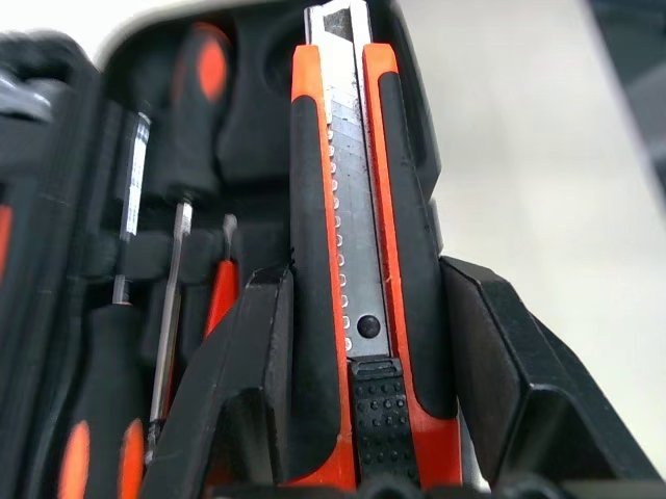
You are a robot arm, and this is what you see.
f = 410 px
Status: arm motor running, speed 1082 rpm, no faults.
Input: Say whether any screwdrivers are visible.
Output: Yes, there are.
Input: Is the spot at x=271, y=442 more in the foreground than the spot at x=163, y=217?
Output: yes
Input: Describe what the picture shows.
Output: A black gripper holds an orange-and-black utility knife above a black tool case containing screwdrivers, beside a pale surface.
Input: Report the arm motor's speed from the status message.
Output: 1082 rpm
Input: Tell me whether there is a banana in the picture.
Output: No, there isn't.
Input: Is the orange-and-black utility knife at x=355, y=259 less than 7 centimetres out from the lens?
Output: no
